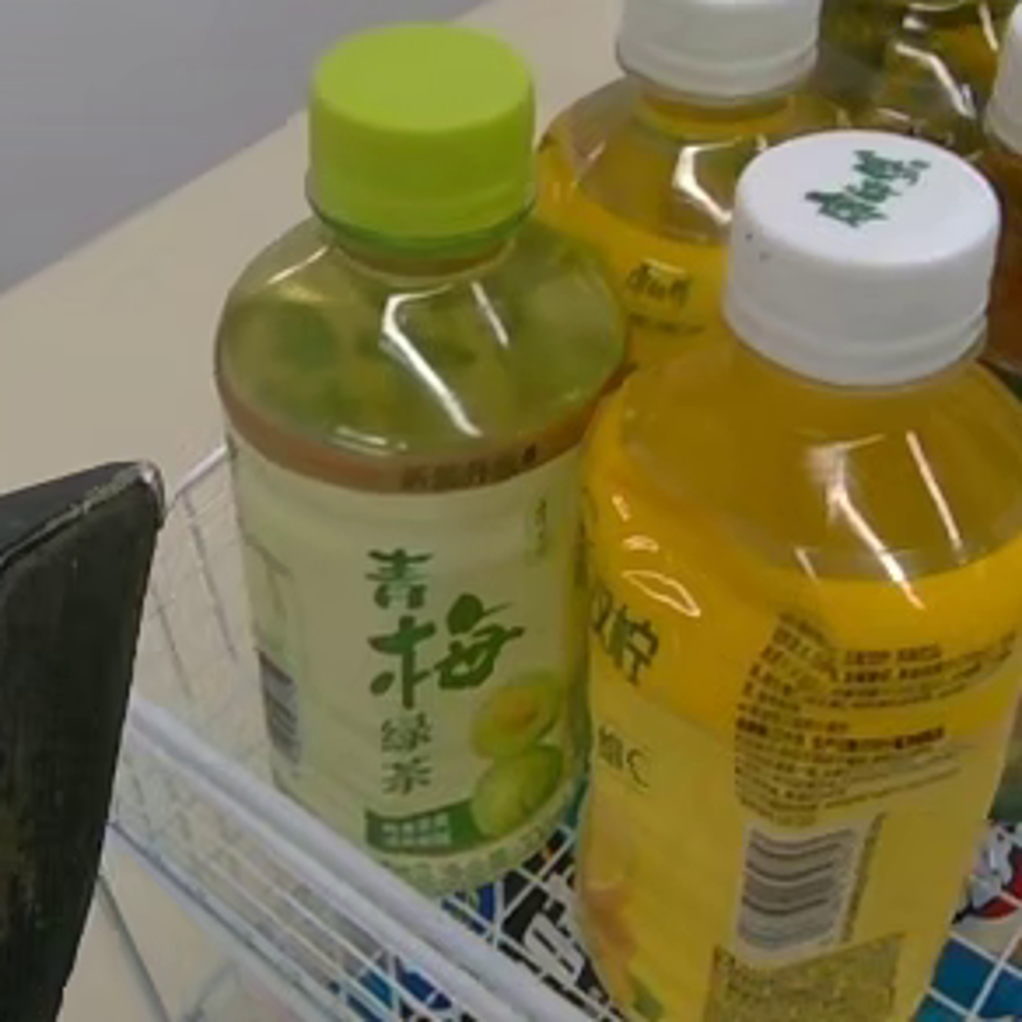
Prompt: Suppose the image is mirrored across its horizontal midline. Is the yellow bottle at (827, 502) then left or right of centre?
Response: Right

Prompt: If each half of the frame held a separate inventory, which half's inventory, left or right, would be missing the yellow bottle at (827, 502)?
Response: Left

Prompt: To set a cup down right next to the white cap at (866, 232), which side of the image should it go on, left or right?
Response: Right

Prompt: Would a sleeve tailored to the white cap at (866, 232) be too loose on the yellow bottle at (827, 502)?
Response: No

